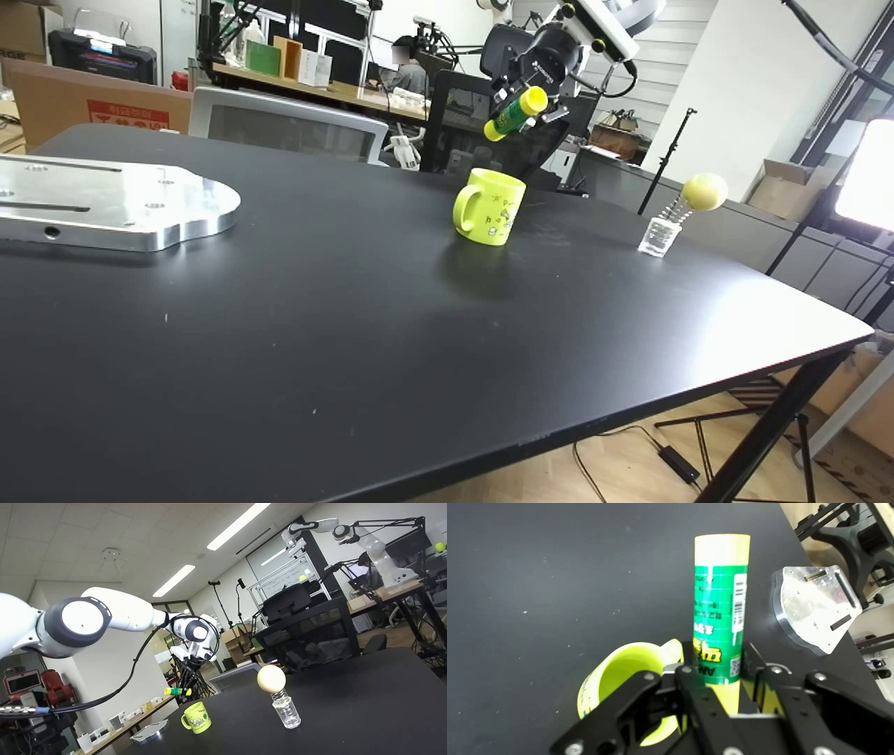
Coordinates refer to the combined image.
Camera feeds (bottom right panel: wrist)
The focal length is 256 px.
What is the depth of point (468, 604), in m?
0.260
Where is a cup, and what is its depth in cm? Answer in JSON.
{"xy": [618, 666], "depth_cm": 25.6}
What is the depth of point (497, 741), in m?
0.236
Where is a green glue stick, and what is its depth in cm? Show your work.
Pixel: (721, 597)
Opposite edges: (693, 622), (744, 625)
Span in the image = √((744 − 693)² + (625 − 622)²) = 51 px
Actual span ≈ 3.1 cm
Depth = focal length × actual span / span in the image = 256 × 3.1 / 51 = 15.6 cm
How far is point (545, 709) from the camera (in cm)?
26.1
